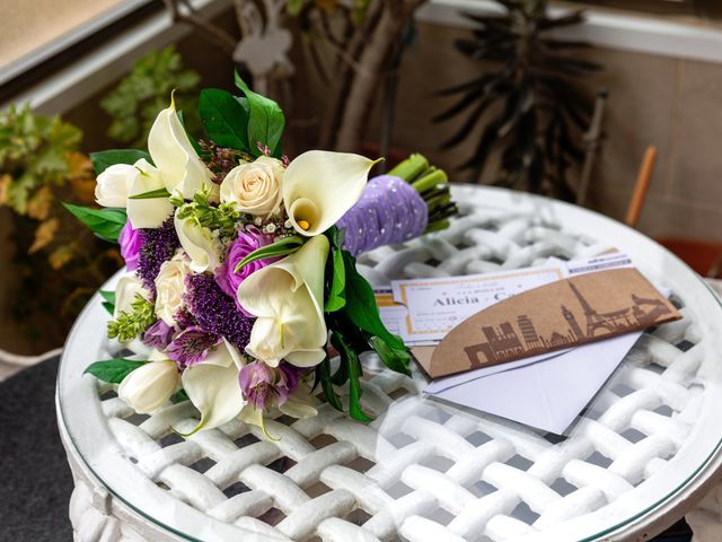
Q1. The purple ribbon wrap — how wide is it in reality? Reply in plain English.
A1. 5.7cm, roughly.

Q2. Set the gripper width for the bridal bouquet: how wide is it? Reply in plain English.
A2. About 26.6cm across.

Q3. Please compute the straight-line distance between the purple ribbon wrap @ 384,216 and the bridal bouquet @ 249,263. Reply in plain English.
A3. ~23.4cm

